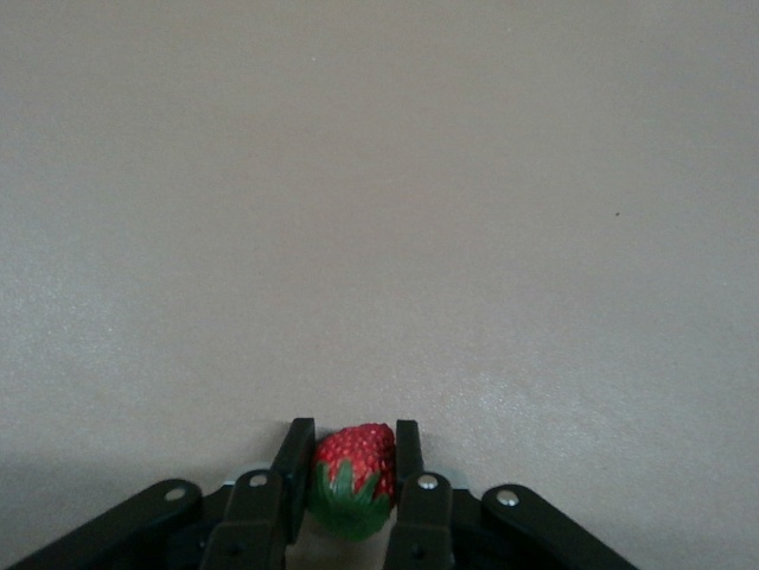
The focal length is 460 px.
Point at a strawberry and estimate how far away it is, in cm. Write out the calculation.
Location: (351, 493)
Opposite edges: (351, 428), (351, 539)
Apparent size = 539 - 428 = 111 px
Actual size ≈ 3.2 cm
Depth = focal length × actual size / apparent size = 460 × 3.2 / 111 = 13.3 cm
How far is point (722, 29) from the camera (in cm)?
27.7
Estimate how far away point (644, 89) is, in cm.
24.9
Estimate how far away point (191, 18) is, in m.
0.213
